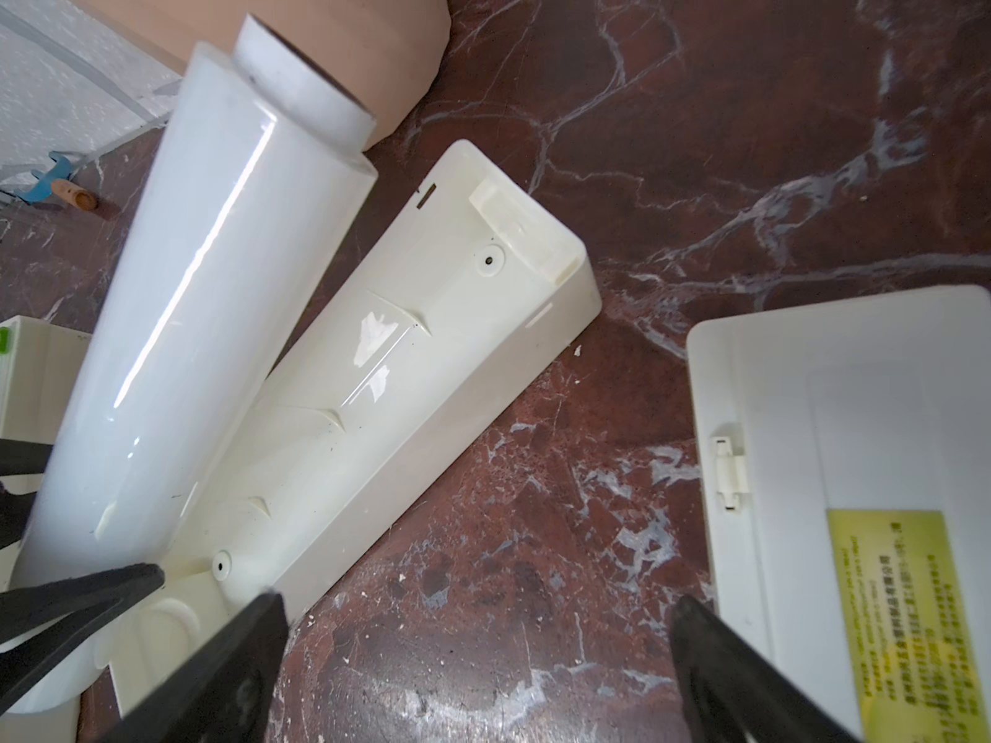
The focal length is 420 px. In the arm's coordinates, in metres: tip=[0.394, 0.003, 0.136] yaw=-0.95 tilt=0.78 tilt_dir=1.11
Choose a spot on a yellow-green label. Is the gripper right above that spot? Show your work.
Yellow-green label: pixel (921, 700)
Spot straight below the gripper: (583, 535)
Offset right in the picture ~ 0.108 m
Offset up in the picture ~ -0.036 m
Picture right, in the arm's axes = (cos(yaw), sin(yaw)) = (cos(-0.95), sin(-0.95)) = (0.582, -0.813)
Picture up, in the arm's axes = (-sin(yaw), cos(yaw)) = (0.813, 0.582)
Move = offset right * picture right + offset up * picture up = 0.108 * (0.582, -0.813) + (-0.036) * (0.813, 0.582) = (0.034, -0.109) m
Target = tip + move = (0.394, 0.003) + (0.034, -0.109) = (0.428, -0.106) m
Length of the move = sqrt(0.034**2 + (-0.109)**2) = 0.114 m
Lined up (within 0.02 m)? 0.114 >= 0.02, so no
